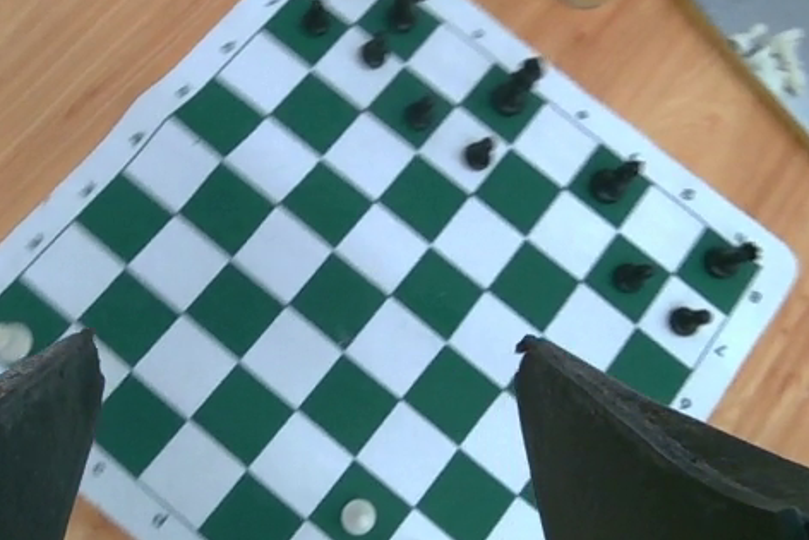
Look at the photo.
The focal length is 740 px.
remaining gripper advance to the black pawn at pixel (612, 180)? Round it.
=> About 21 cm, forward only.
Where does the black pawn at pixel (612, 180) sit laterally compared with the fingertips? Round it.
=> It's 16 cm to the right.
Tool tip moves 10 cm along its heading. Still short of the board at pixel (309, 275) afterwards?
=> yes
